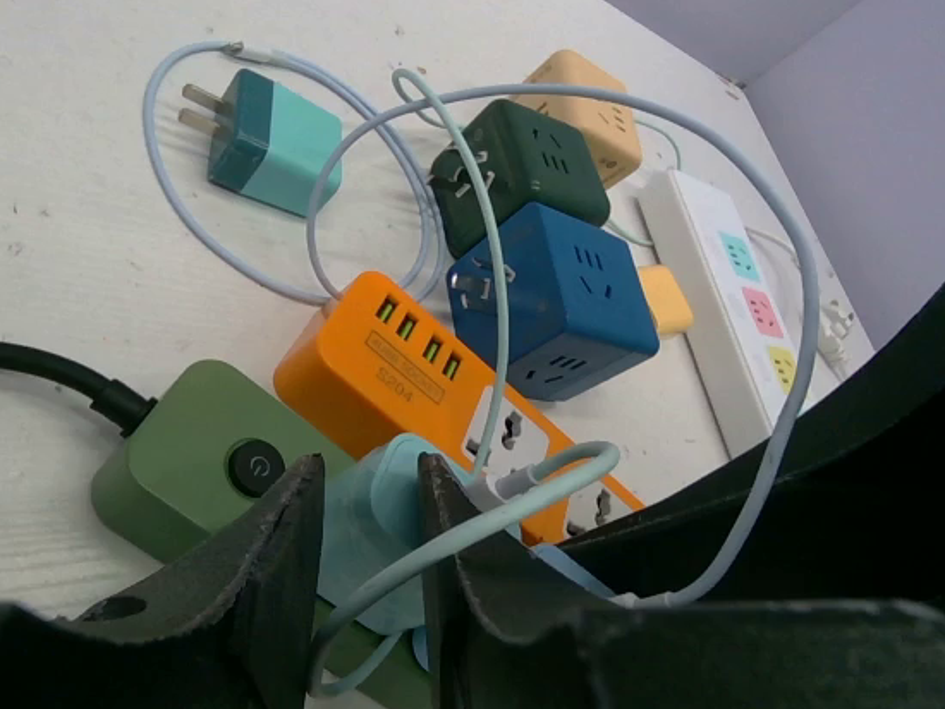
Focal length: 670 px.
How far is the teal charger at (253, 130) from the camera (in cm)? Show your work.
True size: about 4.4 cm
Edge pixels: (227, 188), (276, 83)
Size in pixels = sqrt((276 - 227)^2 + (188 - 83)^2) = 116 px
Depth = focal length * true size / size in pixels = 670 * 4.4 / 116 = 25.4 cm
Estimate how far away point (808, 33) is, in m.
0.754
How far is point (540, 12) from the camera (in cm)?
50.7
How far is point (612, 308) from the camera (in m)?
0.263
